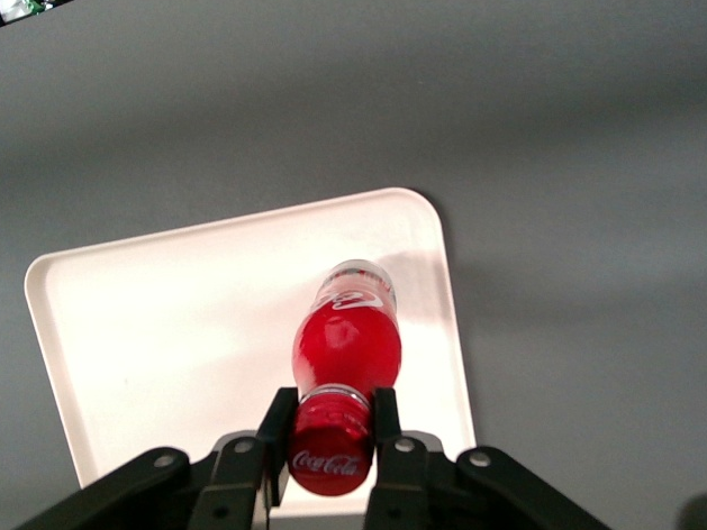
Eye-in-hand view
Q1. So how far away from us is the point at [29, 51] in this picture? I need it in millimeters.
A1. 359 mm

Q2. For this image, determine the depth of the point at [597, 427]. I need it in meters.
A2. 0.337 m

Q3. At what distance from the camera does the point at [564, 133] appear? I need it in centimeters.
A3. 30.6 cm

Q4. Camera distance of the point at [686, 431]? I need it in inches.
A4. 12.9 in

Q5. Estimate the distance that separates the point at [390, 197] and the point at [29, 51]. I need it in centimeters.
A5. 32.4 cm

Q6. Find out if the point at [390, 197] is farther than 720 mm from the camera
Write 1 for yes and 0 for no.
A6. 0

